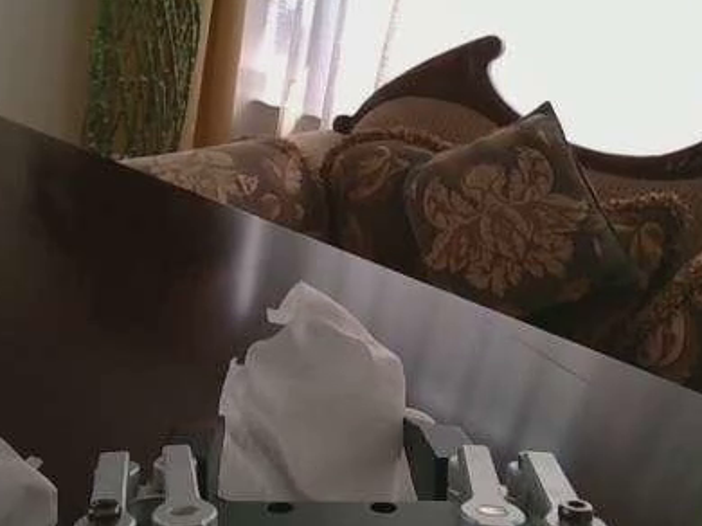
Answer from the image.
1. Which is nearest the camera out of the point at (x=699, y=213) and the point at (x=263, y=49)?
The point at (x=699, y=213)
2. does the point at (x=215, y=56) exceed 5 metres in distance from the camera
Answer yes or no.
No
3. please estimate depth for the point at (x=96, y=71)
~1.91 metres
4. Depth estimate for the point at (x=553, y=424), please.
~0.32 metres
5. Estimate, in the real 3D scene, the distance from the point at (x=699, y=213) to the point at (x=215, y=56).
~1.79 metres
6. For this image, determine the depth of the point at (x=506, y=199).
~1.29 metres
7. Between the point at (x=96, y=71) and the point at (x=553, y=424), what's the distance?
~1.88 metres
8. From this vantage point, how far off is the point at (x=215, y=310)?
~0.35 metres
